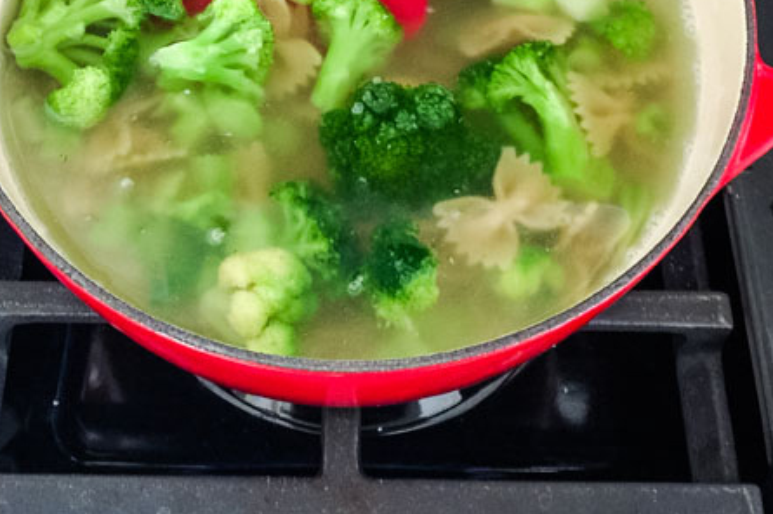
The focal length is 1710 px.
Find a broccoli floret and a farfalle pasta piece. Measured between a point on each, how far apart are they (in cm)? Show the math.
Broccoli floret: pixel (405, 144), depth: about 58.6 cm
Farfalle pasta piece: pixel (501, 212), depth: about 58.8 cm
Difference in the image plane: about 4.1 cm
Depth difference = 58.8 - 58.6 = 0.2 cm
Straight-line distance = sqrt(difference in the image plane^2 + depth difference^2) = sqrt(4.1^2 + 0.2^2) = 4.1 cm
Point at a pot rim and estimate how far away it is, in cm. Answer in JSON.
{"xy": [310, 362], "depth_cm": 49.2}
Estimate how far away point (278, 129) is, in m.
0.606
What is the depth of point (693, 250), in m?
0.591
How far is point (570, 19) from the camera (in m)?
0.634
